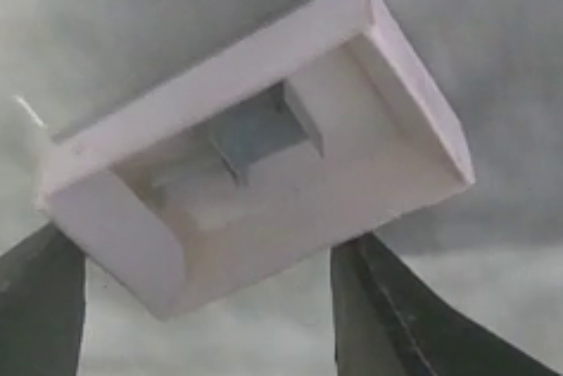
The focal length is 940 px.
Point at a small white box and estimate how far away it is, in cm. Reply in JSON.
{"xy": [307, 134], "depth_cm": 13.1}
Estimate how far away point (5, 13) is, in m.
0.126
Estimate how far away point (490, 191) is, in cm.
14.6
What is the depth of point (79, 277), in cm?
14.4
